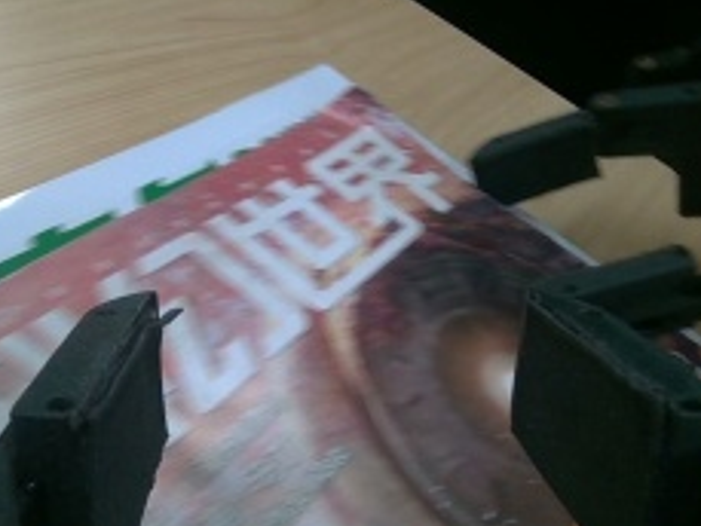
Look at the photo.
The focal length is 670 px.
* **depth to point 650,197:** 34 centimeters
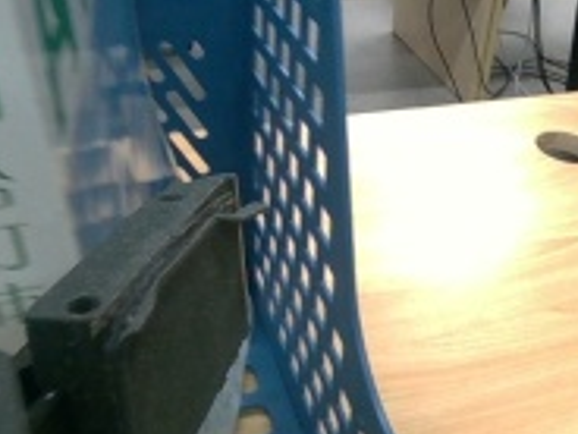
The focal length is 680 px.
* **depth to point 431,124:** 53 centimeters
